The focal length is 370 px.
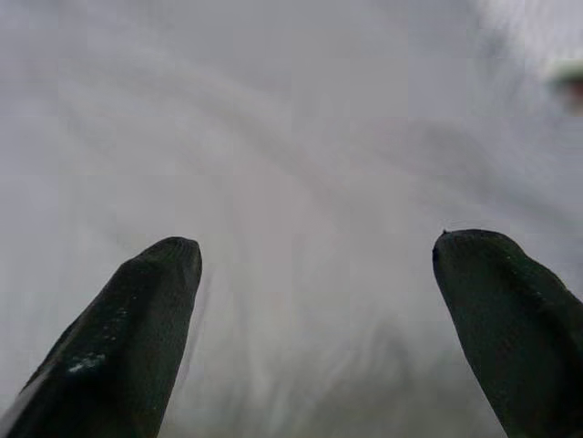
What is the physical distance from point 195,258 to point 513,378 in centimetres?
7.6

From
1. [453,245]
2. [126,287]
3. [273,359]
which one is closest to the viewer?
[126,287]

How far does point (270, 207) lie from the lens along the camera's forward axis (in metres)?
0.263

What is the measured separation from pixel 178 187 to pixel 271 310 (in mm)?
108

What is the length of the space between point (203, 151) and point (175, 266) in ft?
0.692

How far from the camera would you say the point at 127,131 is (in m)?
0.286

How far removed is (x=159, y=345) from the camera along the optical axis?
0.071 m

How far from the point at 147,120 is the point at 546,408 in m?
0.301

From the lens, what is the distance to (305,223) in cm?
26.0

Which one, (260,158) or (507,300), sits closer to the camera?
(507,300)

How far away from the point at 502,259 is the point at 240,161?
222mm

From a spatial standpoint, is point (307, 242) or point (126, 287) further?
point (307, 242)

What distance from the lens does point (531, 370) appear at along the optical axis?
6.3 cm

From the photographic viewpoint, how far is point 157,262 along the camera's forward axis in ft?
0.255

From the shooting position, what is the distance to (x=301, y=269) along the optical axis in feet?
0.833

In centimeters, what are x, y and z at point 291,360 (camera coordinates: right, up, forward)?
(-0.3, -9.6, 24.9)

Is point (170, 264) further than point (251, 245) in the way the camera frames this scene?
No

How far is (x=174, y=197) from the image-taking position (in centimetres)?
26.1

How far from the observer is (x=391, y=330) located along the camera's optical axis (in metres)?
0.250

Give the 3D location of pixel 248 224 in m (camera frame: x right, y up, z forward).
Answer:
(-0.033, -0.004, 0.258)

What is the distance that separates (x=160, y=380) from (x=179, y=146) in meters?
0.234

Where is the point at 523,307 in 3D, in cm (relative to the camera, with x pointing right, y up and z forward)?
(4.1, -1.6, 6.6)

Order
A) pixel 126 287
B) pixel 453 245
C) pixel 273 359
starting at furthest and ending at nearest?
pixel 273 359 > pixel 453 245 > pixel 126 287
